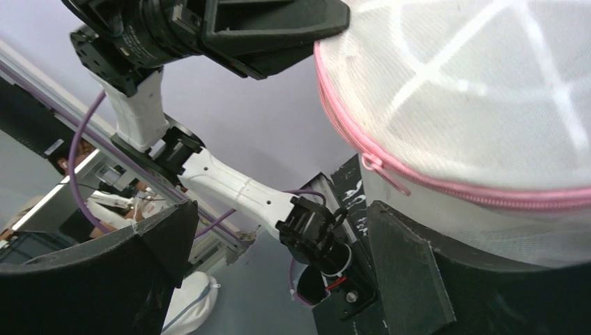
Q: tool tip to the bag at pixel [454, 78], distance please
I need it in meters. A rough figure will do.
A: 0.10 m
